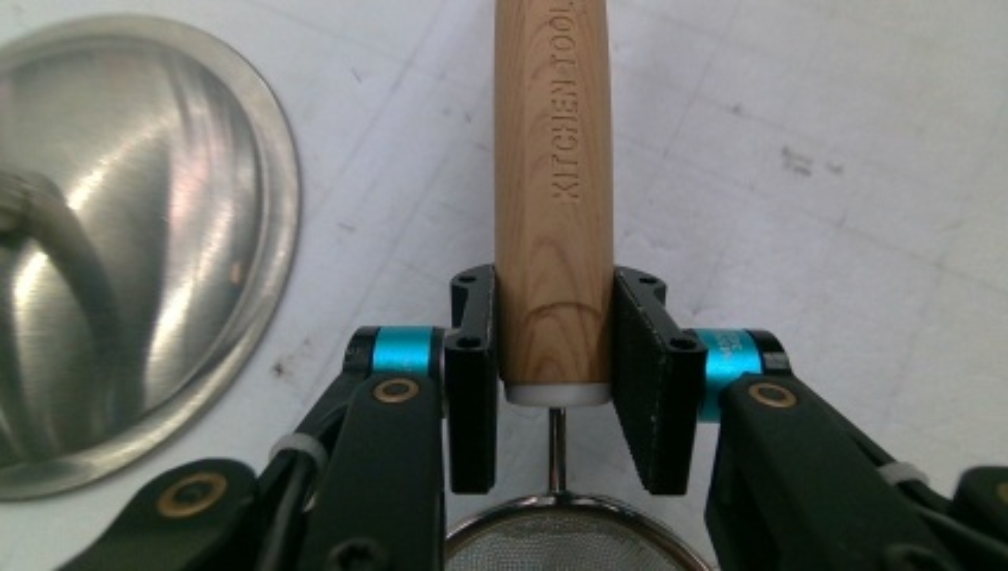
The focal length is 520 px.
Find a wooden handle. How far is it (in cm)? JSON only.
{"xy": [555, 122], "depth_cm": 8.6}
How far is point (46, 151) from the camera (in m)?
0.154
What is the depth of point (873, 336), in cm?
12.5
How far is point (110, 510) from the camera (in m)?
0.133
